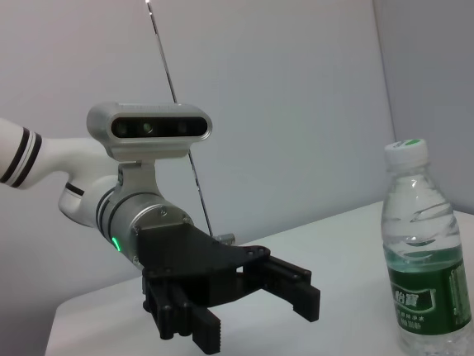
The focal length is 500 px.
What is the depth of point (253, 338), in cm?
50.8
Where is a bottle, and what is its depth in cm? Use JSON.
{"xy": [423, 251], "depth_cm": 37.6}
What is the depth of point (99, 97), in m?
0.758
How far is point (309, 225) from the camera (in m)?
0.856
